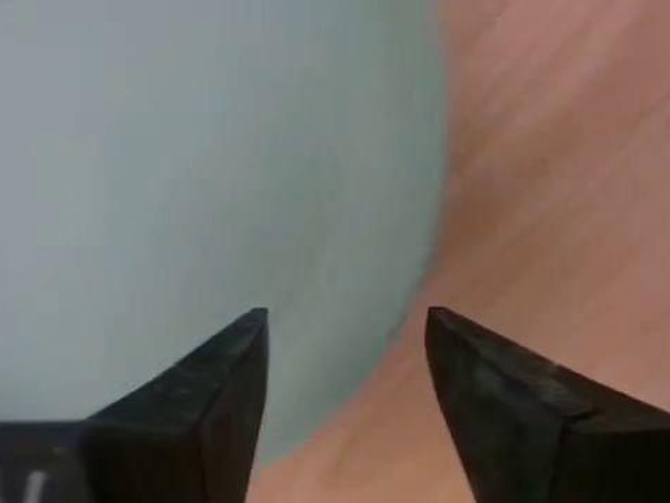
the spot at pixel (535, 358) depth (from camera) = 7.9 cm
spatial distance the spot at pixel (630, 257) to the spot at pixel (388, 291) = 6.8 cm
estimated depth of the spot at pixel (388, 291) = 13.6 cm
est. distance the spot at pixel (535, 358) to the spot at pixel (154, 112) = 11.1 cm
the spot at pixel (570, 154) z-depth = 12.4 cm
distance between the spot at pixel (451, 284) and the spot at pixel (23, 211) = 13.2 cm
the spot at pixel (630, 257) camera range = 13.1 cm
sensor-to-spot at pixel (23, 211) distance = 13.3 cm
